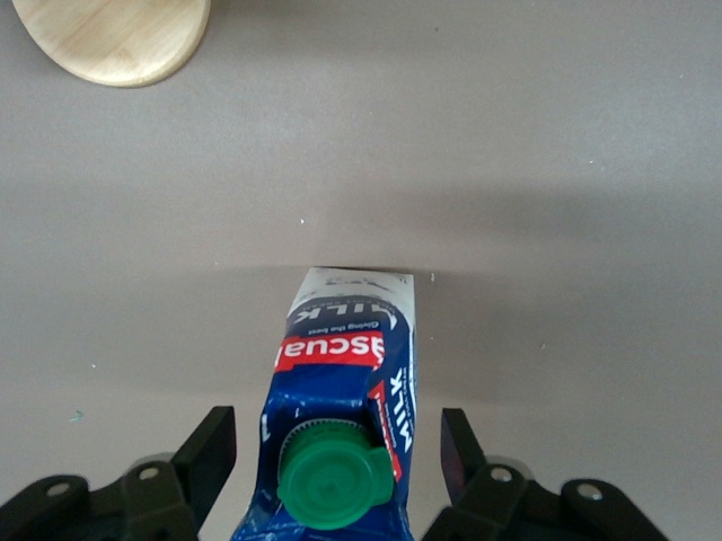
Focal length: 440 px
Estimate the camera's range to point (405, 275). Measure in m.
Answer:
Around 0.312 m
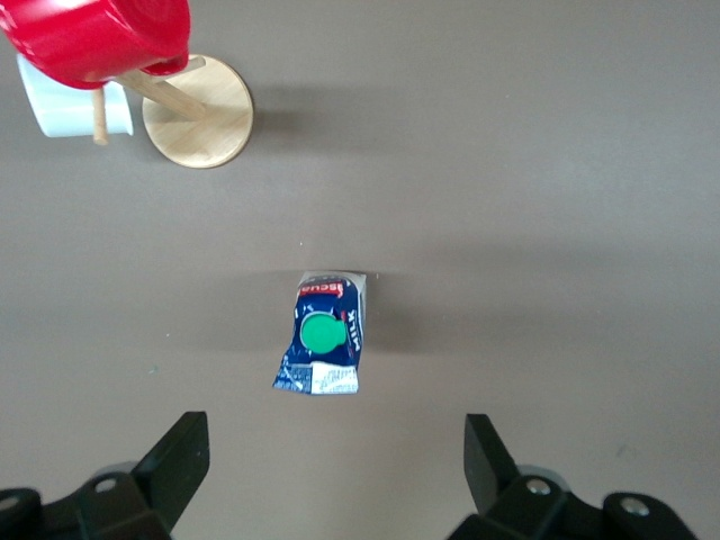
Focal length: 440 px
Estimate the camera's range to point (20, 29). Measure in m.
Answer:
Around 0.227 m
